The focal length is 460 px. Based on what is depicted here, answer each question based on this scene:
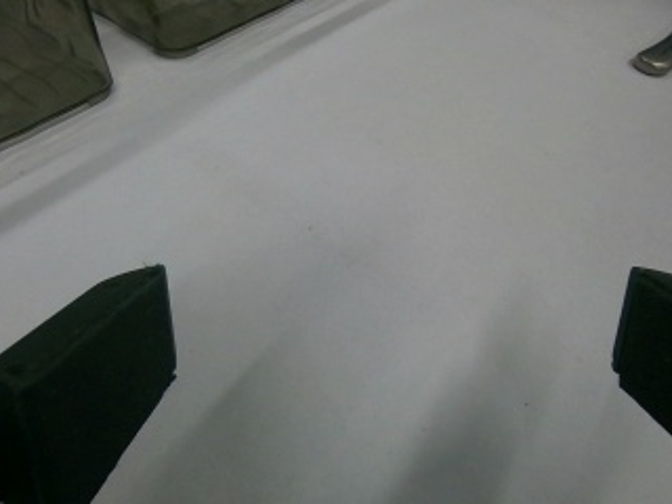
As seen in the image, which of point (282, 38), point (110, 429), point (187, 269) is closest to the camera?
point (110, 429)

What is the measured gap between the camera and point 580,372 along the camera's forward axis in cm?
12.8

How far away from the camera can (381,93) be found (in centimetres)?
19.6

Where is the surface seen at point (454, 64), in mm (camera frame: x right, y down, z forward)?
(57, -90, 216)

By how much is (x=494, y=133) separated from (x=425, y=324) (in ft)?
0.32

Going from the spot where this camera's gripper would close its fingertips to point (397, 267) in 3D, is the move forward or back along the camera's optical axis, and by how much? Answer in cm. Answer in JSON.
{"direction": "forward", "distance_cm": 3.1}

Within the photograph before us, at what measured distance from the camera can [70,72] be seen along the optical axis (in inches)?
6.25

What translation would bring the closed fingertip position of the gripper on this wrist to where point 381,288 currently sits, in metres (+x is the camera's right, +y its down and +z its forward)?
(0.000, 0.004, 0.026)

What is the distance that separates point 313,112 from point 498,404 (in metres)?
0.13

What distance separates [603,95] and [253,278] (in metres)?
0.19

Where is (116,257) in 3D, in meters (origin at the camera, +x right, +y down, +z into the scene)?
(-0.065, 0.002, 0.137)

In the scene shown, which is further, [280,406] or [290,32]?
[290,32]

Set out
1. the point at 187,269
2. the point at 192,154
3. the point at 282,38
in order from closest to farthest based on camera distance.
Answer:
the point at 187,269 < the point at 192,154 < the point at 282,38

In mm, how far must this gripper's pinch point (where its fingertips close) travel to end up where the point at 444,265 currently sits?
39

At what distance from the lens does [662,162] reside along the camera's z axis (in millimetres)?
189

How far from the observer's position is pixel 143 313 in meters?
0.07

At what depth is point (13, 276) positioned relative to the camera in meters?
0.13

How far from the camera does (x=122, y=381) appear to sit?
0.07 metres

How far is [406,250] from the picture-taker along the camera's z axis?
0.485 ft

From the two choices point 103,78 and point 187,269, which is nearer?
point 187,269

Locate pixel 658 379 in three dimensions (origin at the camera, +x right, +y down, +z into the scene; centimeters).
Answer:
(5.3, 2.1, 7.3)

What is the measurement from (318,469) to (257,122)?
125 millimetres

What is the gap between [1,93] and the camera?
14.5 centimetres

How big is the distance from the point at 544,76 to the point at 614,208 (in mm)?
85

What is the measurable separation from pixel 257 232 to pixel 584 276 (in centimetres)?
10.9

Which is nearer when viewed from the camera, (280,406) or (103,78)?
(280,406)

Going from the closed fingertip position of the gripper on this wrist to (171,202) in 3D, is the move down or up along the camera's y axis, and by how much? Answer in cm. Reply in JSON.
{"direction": "up", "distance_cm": 2.4}
